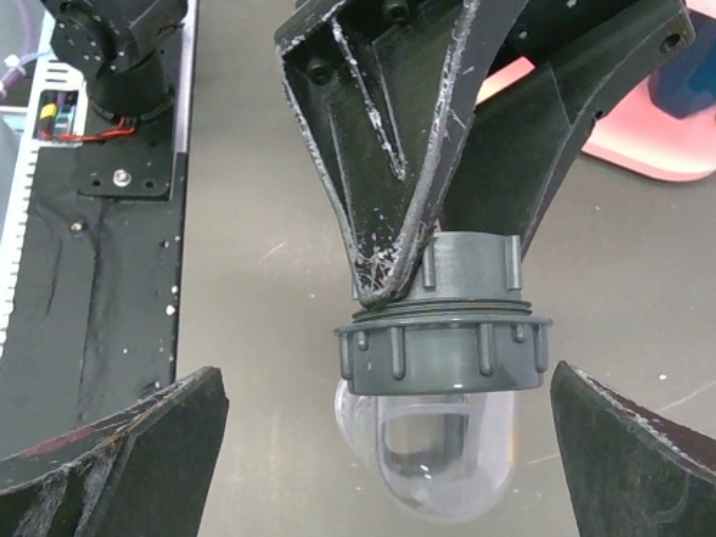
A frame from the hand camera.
The gripper needs to line up with the collar at column 444, row 353; what side-to-side move does that take?

It comes to 1.4 cm to the right.

tcp to the collar at column 444, row 353 along the approach axis, how far

Around 0.6 cm to go.

